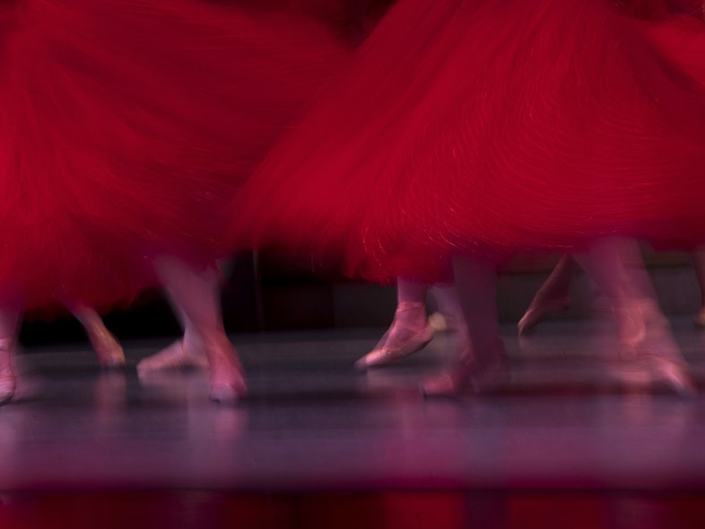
Question: Estimate the actual length of the pink pointe shoe at pixel (652, 348). (in m)
Answer: 0.23 metres

Question: Checking: how far is the pink pointe shoe at pixel (652, 348) from my camera right now? (in m)
Answer: 3.50 metres

